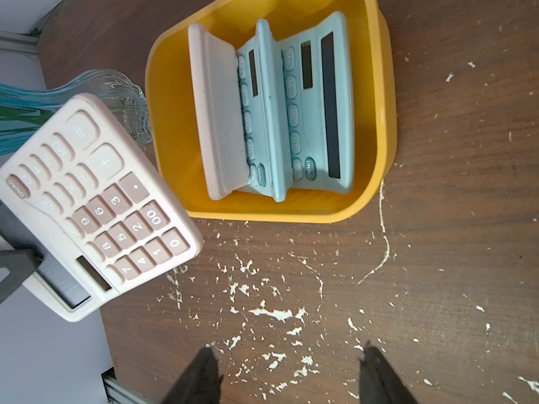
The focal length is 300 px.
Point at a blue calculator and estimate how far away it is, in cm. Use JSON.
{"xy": [290, 92], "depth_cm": 25.0}
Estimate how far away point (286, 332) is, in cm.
34.3
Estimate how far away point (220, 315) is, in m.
0.41
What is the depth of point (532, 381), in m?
0.21
